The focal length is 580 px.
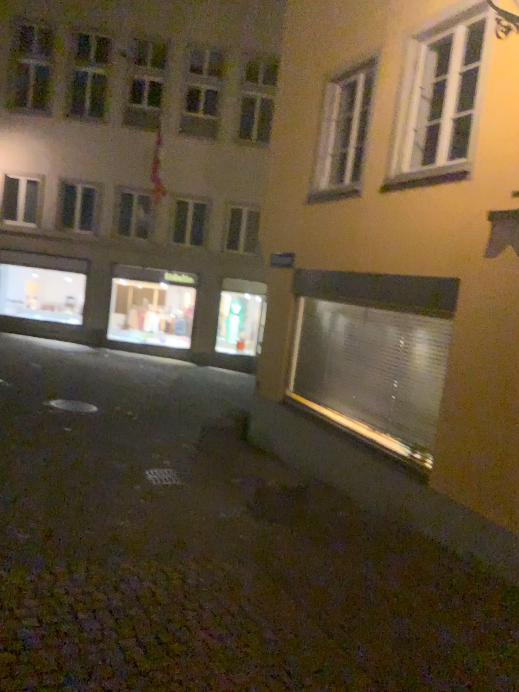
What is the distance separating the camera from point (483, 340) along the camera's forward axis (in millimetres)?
4609

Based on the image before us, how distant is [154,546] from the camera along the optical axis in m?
4.34

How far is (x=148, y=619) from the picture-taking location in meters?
3.28

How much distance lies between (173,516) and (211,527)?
0.36 metres

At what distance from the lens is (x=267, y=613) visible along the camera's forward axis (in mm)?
3543

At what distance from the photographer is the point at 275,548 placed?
4.56 metres

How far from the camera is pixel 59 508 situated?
482cm

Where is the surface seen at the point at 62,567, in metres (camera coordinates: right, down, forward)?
(-1.29, 1.50, 3.81)

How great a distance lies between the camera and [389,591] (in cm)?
399

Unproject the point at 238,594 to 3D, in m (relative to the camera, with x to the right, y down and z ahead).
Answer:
(-0.13, 1.65, 3.74)

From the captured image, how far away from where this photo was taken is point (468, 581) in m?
4.24

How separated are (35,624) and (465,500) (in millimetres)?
3381

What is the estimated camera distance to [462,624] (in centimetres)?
362

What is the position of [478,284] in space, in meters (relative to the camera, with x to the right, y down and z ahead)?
(1.80, -0.45, 4.76)
